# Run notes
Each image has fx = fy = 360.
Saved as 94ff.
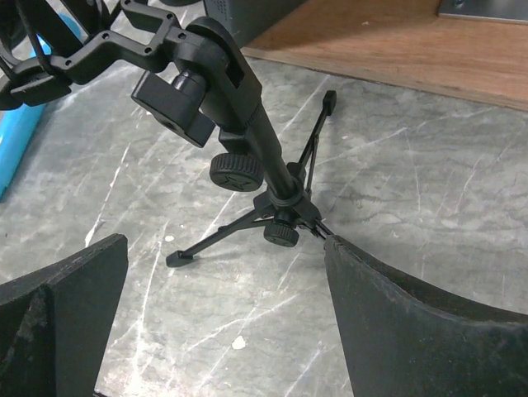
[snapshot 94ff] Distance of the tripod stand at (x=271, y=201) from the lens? 0.219 meters
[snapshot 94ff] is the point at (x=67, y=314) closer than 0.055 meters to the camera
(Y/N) N
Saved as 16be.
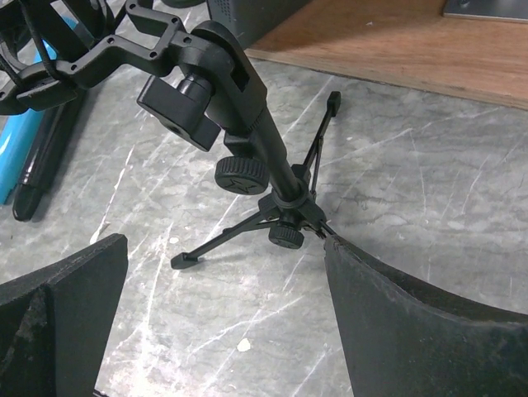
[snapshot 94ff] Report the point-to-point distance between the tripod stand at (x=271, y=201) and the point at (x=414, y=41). 0.193 meters
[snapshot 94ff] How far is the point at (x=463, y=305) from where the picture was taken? 0.079 meters
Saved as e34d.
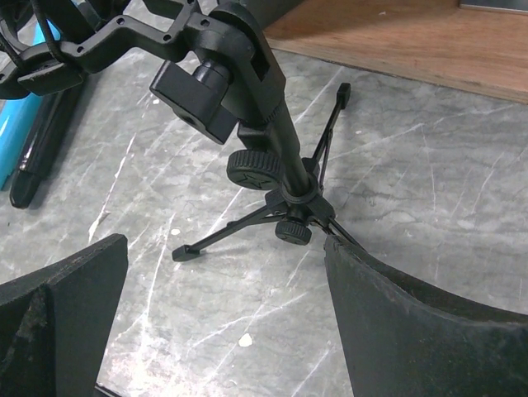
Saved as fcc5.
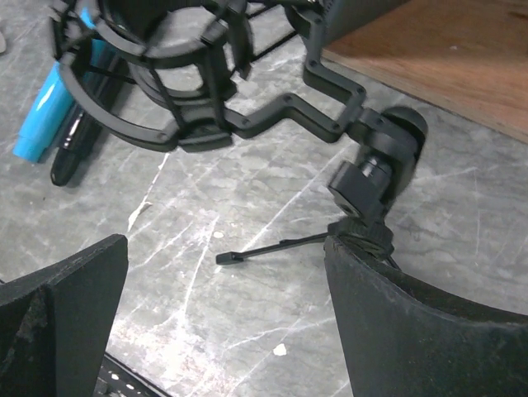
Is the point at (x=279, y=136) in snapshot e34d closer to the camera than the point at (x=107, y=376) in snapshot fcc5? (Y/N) Y
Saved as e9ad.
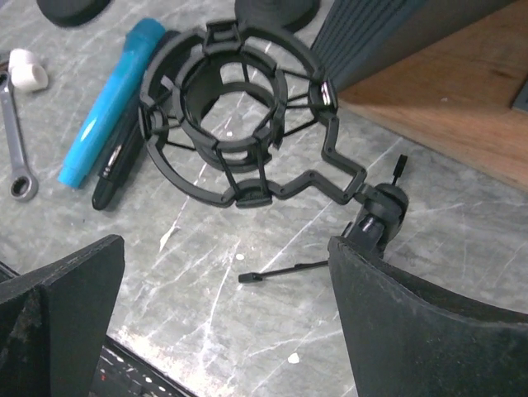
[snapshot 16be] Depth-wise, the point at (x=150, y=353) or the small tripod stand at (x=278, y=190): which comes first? The small tripod stand at (x=278, y=190)
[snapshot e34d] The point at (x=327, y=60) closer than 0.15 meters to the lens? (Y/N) N
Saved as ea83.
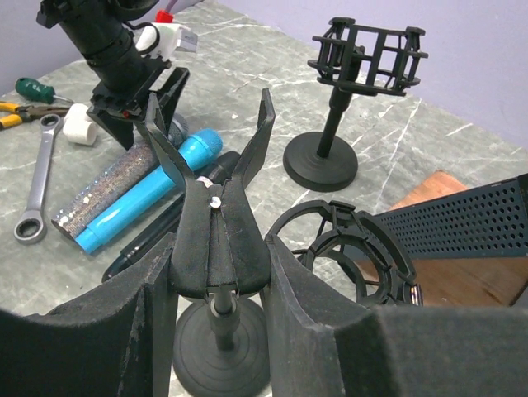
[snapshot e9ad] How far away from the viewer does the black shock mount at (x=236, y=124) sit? 0.414 meters
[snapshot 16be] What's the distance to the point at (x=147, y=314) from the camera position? 0.291 meters
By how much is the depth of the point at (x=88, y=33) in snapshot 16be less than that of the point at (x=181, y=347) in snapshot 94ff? 0.133 meters
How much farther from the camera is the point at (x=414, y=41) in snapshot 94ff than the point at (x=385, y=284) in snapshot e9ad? 0.206 meters
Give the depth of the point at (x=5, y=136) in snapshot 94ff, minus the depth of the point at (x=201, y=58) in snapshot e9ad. 0.211 meters
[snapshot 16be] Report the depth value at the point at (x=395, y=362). 0.084 meters
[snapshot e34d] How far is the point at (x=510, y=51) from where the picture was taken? 0.269 meters
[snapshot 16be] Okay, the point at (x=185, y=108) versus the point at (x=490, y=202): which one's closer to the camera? The point at (x=185, y=108)
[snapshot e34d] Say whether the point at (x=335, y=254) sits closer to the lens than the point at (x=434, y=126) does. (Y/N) Y
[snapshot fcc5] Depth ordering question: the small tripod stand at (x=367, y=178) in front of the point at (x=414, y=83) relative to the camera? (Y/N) Y
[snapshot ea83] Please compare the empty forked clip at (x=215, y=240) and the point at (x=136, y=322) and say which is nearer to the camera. The point at (x=136, y=322)
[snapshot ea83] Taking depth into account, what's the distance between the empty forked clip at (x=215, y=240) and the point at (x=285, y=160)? 0.416 meters
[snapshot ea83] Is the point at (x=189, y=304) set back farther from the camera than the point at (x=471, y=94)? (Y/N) N
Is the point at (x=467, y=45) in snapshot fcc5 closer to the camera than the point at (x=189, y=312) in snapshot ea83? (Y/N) Y
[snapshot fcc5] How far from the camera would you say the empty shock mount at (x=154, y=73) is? 0.104 meters
